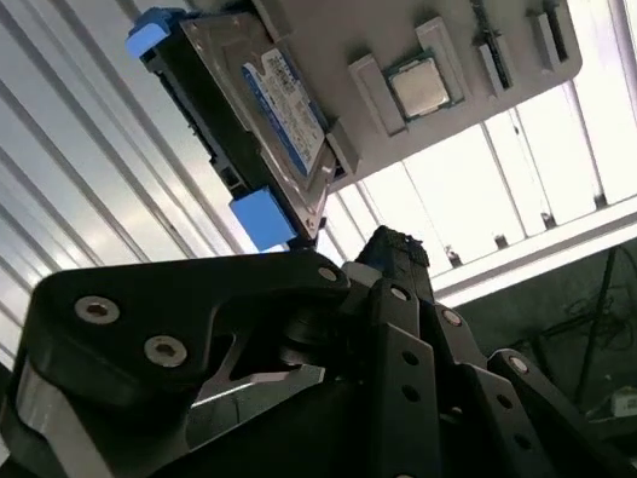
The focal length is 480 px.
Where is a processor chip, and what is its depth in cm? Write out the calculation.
Position in the image: (418, 85)
Edges: (409, 63), (429, 111)
Size in pixels = sqrt((429 - 409)^2 + (111 - 63)^2) = 52 px
Actual size: about 3.3 cm
Depth = focal length * actual size / size in pixels = 480 * 3.3 / 52 = 30.5 cm
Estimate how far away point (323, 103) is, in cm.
33.0
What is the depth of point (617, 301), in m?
1.363
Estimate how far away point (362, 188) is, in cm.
37.1
